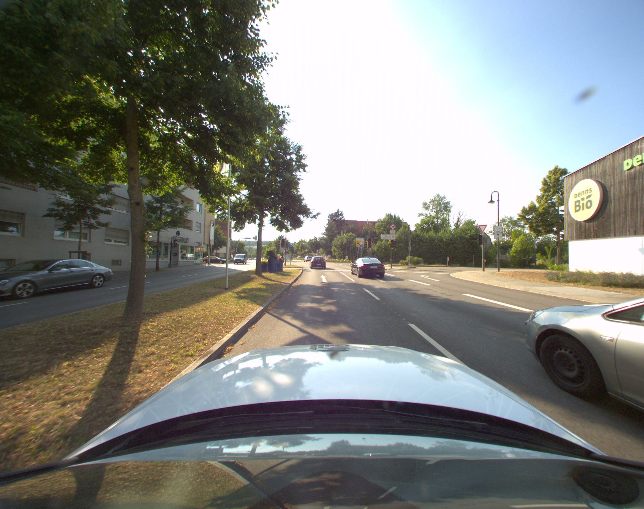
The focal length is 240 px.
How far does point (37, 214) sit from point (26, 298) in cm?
870

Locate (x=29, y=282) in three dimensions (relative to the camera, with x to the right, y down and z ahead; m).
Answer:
(-11.22, 1.11, 9.11)

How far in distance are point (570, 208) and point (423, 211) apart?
52.2 metres

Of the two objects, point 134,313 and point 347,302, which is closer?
point 134,313

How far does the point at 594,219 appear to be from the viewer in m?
17.4

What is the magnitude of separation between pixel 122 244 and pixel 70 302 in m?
15.9

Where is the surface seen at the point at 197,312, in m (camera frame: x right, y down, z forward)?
(-3.20, 1.46, 5.99)

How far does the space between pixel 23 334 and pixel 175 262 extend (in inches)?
1118

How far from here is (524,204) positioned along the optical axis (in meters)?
23.2

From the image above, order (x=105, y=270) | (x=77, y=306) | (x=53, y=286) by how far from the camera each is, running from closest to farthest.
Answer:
(x=77, y=306), (x=53, y=286), (x=105, y=270)

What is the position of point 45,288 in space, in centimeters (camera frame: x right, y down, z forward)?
(-1118, 138, 960)

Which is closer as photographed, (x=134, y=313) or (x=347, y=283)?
(x=134, y=313)

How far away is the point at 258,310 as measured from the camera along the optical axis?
6.33m

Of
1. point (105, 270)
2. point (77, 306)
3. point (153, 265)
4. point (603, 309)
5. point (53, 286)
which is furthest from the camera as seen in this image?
point (153, 265)

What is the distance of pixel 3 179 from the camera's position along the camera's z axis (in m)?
12.8

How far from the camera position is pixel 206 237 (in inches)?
1437

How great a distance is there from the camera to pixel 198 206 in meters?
34.8

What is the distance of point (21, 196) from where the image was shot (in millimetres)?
13555

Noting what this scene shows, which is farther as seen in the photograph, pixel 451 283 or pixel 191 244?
pixel 191 244

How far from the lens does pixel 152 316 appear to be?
5.22 metres

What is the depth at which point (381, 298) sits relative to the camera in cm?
844

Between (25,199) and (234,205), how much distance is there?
11.5 metres

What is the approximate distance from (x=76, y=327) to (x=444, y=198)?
75452 mm
